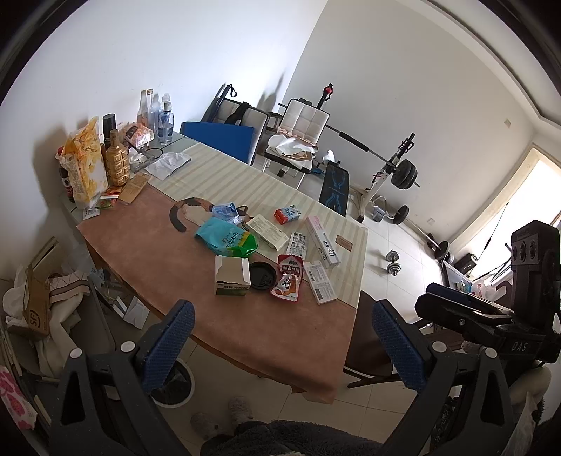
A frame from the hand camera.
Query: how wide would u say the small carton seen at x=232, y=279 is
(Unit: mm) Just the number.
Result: 80
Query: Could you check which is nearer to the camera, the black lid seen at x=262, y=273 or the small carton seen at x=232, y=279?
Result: small carton
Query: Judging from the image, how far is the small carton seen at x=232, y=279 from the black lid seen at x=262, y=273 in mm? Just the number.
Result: 145
